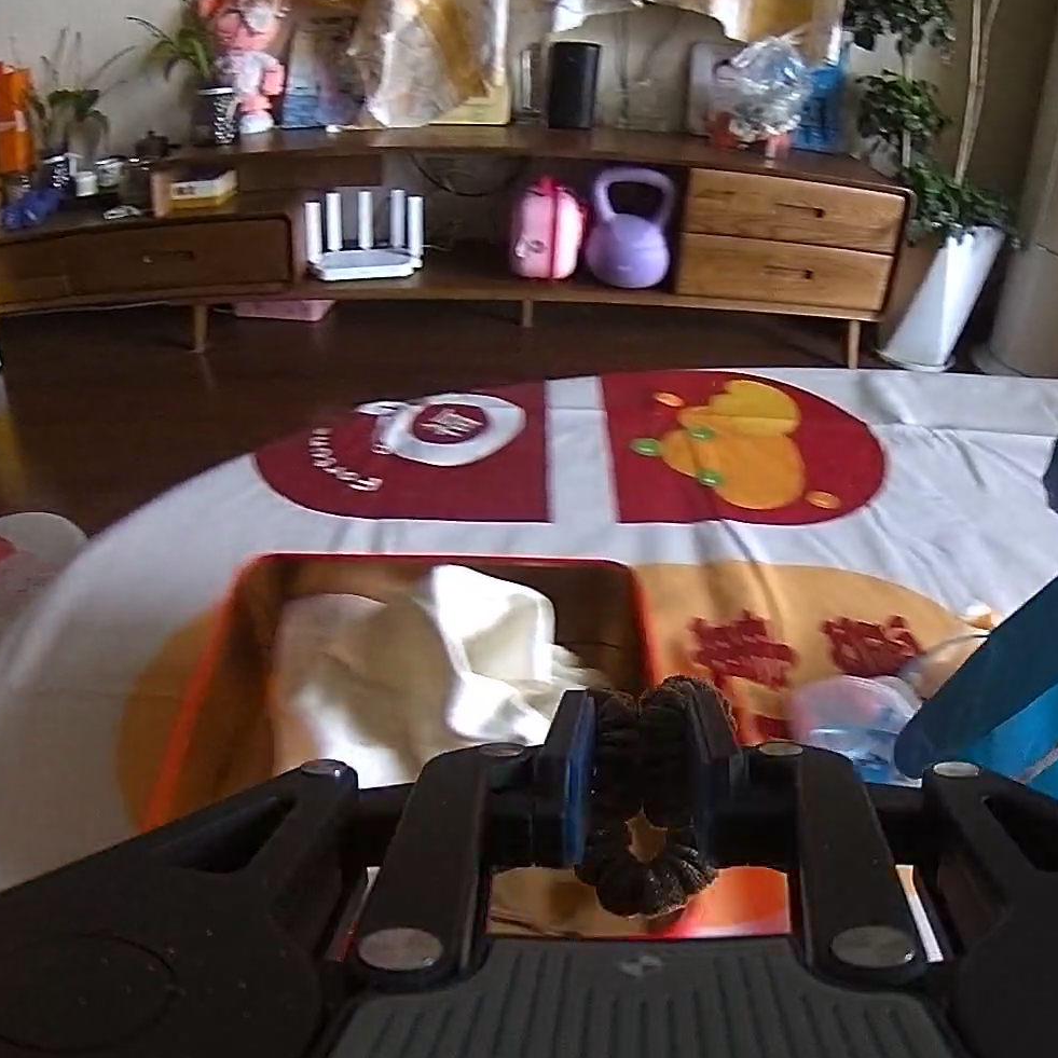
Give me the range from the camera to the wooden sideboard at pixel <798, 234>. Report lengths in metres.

1.680 m.

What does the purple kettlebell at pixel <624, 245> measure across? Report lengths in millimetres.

153 mm.

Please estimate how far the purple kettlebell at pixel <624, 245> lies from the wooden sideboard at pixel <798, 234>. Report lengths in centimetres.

38.3 cm.

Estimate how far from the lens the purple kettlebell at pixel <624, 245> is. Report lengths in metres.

1.667 m.

